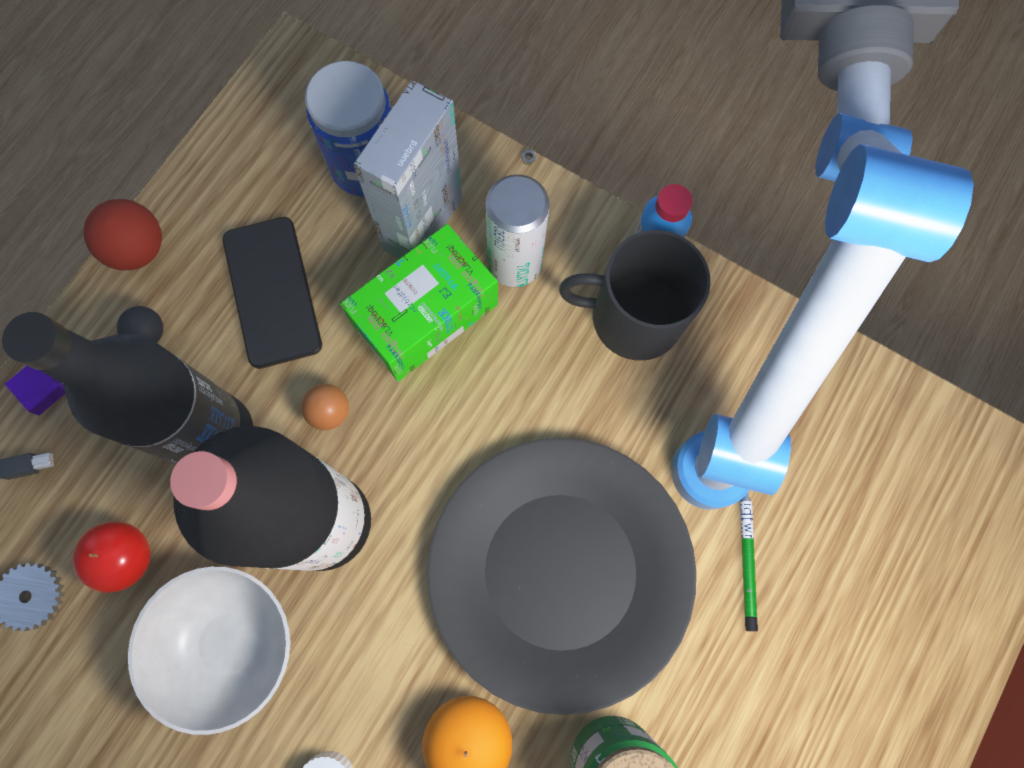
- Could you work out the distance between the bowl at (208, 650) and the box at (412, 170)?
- Roughly 0.446 m.
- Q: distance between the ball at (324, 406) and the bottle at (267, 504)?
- They're about 0.249 m apart.
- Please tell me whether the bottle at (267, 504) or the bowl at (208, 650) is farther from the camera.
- It's the bowl.
